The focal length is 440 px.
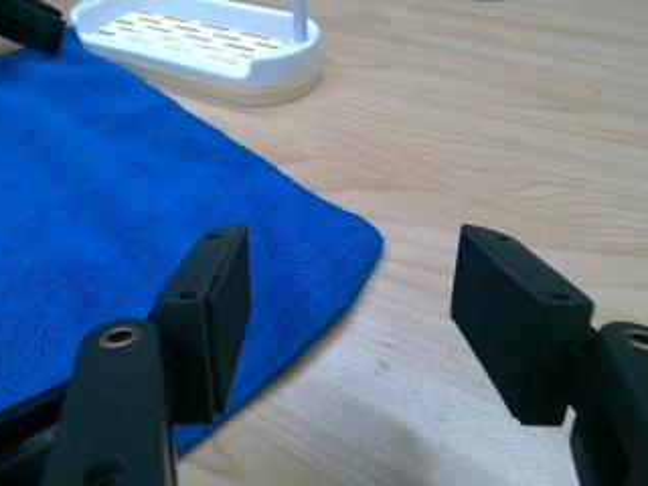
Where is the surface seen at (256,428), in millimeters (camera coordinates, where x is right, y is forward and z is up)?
(-20, 129, -54)

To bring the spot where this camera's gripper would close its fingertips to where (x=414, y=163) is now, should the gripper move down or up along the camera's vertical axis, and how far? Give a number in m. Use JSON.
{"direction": "up", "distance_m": 0.044}

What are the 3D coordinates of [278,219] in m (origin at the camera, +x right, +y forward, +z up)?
(-0.018, 0.176, 0.009)

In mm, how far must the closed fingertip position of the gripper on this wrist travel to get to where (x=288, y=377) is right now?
48

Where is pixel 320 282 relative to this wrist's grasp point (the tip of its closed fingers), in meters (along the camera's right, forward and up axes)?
(-0.008, 0.043, -0.007)

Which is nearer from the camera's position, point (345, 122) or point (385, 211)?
point (385, 211)

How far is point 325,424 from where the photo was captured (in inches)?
5.08

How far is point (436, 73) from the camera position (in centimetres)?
26.0

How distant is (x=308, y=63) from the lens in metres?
0.235

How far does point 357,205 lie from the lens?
0.188 meters

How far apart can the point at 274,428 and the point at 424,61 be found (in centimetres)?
23.1

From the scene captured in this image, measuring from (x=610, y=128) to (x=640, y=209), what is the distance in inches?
2.33

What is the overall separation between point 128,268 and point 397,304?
0.328ft

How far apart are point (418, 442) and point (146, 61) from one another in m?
0.240

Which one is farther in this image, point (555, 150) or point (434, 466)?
point (555, 150)

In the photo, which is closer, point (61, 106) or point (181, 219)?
point (181, 219)

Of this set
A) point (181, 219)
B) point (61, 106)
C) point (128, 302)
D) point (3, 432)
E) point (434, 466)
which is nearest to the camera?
point (3, 432)

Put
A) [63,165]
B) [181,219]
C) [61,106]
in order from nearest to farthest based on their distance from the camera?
[181,219] < [63,165] < [61,106]

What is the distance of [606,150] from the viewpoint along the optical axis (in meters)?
0.211

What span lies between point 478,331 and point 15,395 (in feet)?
0.444

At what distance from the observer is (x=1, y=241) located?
0.172 m

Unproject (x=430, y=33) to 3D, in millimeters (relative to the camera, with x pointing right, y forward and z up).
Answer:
(72, 297, 142)

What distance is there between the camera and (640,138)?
21.8 cm

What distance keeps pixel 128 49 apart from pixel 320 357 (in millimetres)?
217

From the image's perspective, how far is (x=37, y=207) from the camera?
185 millimetres

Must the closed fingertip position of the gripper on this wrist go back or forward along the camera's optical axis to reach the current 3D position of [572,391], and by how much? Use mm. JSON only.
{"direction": "back", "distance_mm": 41}

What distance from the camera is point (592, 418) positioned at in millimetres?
66
